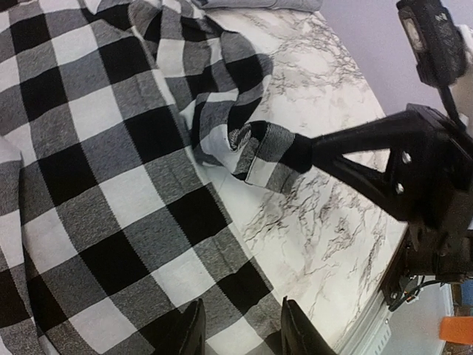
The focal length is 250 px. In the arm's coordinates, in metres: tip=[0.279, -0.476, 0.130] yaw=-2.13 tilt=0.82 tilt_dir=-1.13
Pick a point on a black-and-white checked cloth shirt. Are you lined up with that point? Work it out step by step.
Black-and-white checked cloth shirt: pixel (122, 92)
Spot straight below the gripper: (177, 278)
Offset right in the picture ≈ -0.056 m
Offset up in the picture ≈ 0.150 m
Picture right, in the arm's axes = (cos(yaw), sin(yaw)) = (cos(-2.13), sin(-2.13)) = (-0.531, -0.848)
Picture up, in the arm's axes = (-sin(yaw), cos(yaw)) = (0.848, -0.531)
Move = offset right * picture right + offset up * picture up = -0.056 * (-0.531, -0.848) + 0.150 * (0.848, -0.531) = (0.157, -0.032) m
Goal = tip + move = (0.279, -0.476) + (0.157, -0.032) = (0.436, -0.508) m
Length of the move = sqrt(0.157^2 + (-0.032)^2) = 0.160 m
Lined up (within 0.02 m)? 0.160 >= 0.02, so no
